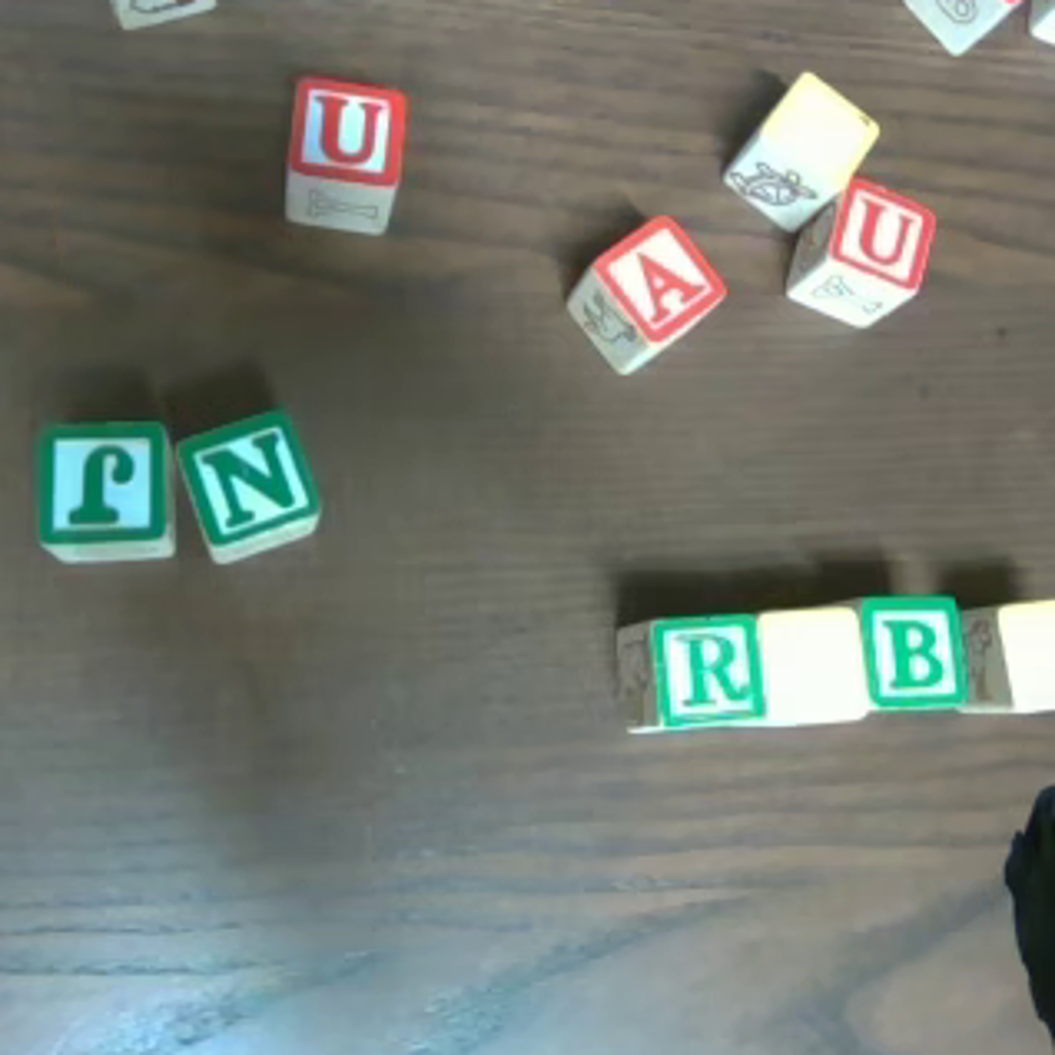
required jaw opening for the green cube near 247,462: 0.03 meters
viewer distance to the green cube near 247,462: 0.27 meters
